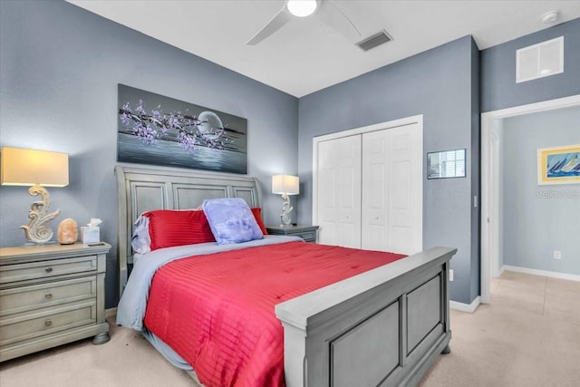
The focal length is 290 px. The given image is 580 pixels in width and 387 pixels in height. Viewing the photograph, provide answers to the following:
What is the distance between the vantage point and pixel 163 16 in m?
2.67

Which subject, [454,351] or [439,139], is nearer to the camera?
[454,351]

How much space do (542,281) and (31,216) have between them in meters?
5.82

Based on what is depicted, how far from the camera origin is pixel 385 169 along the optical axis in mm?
3709

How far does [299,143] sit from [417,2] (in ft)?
8.44

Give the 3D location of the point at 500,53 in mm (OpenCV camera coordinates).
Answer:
(2299, -1533, 3117)

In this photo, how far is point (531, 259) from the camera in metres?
4.40

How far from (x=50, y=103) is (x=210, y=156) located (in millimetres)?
1539

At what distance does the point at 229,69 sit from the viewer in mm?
3711

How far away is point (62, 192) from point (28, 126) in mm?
578

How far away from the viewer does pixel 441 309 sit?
2.08m

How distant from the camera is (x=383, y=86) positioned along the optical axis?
3.70 meters

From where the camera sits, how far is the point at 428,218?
3.25 metres

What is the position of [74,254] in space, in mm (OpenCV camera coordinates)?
(-1573, 444, 2088)

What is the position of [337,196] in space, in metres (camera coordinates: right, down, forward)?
(0.70, 0.04, 4.23)

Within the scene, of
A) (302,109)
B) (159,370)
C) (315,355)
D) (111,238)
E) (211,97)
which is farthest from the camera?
(302,109)

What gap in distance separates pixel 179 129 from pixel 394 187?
8.75 ft

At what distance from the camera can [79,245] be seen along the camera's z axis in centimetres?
225

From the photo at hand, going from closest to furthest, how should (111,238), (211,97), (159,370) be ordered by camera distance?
(159,370)
(111,238)
(211,97)

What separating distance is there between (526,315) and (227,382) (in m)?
3.04

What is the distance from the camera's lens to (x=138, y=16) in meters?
2.68

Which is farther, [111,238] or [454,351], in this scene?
[111,238]

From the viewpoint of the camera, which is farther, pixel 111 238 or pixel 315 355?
pixel 111 238
